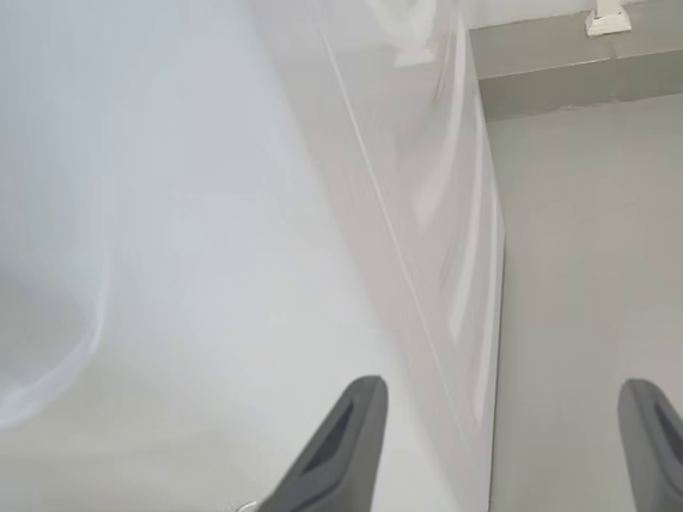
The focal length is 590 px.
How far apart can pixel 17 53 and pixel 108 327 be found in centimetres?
11.6

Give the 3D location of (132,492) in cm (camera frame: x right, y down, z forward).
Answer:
(-13.8, 15.7, 40.7)

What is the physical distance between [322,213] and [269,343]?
80mm

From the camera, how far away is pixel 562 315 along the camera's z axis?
0.621 metres

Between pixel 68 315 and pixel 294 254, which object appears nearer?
pixel 294 254

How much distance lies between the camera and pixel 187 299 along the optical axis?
0.272 metres

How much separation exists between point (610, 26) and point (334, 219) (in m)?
0.987

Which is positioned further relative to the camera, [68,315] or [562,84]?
[562,84]

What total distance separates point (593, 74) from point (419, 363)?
0.822 metres

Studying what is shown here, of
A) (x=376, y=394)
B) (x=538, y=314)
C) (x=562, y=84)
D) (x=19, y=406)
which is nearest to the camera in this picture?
(x=376, y=394)

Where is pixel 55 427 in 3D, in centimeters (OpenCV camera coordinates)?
(-16.2, 10.0, 36.8)

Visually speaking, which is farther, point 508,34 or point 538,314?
point 508,34

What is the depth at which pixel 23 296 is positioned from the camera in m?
0.325

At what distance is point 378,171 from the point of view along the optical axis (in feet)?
0.939

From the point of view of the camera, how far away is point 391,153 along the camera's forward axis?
31.0 cm

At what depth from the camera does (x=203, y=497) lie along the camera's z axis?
1.298ft

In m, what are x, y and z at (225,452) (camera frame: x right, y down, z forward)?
(-0.068, 0.115, 0.352)

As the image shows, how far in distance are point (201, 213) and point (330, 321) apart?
66 mm

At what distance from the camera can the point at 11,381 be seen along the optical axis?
373 millimetres

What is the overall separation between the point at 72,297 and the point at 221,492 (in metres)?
0.157

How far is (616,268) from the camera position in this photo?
0.651 metres

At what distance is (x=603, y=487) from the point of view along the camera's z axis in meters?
0.440

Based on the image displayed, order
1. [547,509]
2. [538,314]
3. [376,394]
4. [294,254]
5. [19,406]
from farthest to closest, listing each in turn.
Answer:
[538,314] → [547,509] → [19,406] → [294,254] → [376,394]
